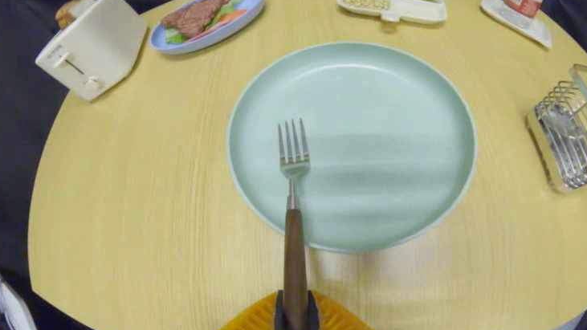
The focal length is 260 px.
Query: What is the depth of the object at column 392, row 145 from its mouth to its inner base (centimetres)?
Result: 2.2
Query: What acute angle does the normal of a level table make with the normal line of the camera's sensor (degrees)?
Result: 25
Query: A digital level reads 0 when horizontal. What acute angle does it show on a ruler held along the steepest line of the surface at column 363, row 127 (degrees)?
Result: 2
